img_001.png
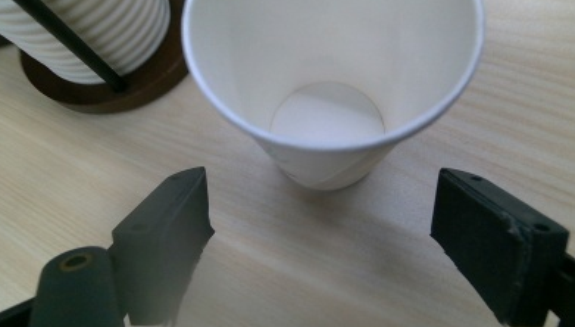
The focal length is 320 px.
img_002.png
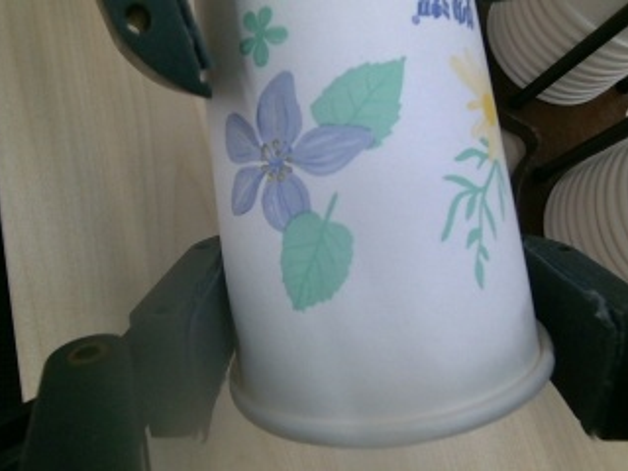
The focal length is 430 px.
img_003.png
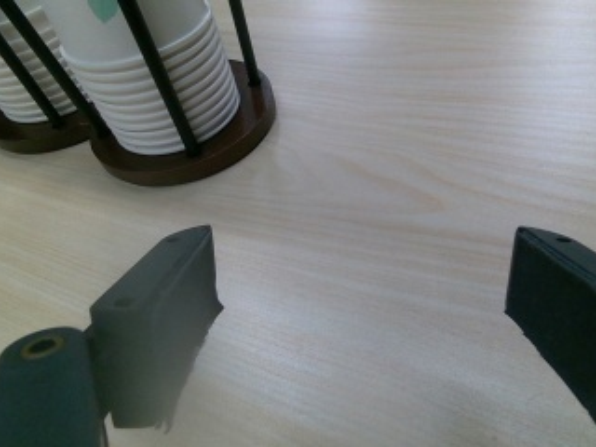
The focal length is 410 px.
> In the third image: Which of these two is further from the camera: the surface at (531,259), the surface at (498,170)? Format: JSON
{"estimate": "surface at (498,170)"}
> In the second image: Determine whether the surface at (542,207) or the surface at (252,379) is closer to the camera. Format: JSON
{"estimate": "surface at (252,379)"}
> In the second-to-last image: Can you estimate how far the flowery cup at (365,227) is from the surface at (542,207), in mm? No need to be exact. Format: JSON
{"estimate_mm": 170}
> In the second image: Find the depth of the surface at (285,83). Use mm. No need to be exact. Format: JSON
{"estimate_mm": 54}
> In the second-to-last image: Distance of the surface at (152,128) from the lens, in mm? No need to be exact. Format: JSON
{"estimate_mm": 190}
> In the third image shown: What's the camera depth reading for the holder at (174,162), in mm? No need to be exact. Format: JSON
{"estimate_mm": 209}
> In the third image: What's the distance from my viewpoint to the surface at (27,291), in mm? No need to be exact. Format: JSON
{"estimate_mm": 189}
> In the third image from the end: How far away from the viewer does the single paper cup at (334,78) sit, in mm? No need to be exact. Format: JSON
{"estimate_mm": 158}
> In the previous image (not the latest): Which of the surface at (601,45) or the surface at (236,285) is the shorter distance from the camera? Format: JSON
{"estimate": "surface at (236,285)"}
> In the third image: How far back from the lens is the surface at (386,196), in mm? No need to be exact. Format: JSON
{"estimate_mm": 186}
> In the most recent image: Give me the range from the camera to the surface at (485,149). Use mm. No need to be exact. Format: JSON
{"estimate_mm": 193}
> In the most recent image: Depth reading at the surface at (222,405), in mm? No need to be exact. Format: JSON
{"estimate_mm": 141}
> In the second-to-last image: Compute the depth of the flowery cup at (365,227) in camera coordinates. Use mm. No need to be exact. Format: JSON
{"estimate_mm": 54}
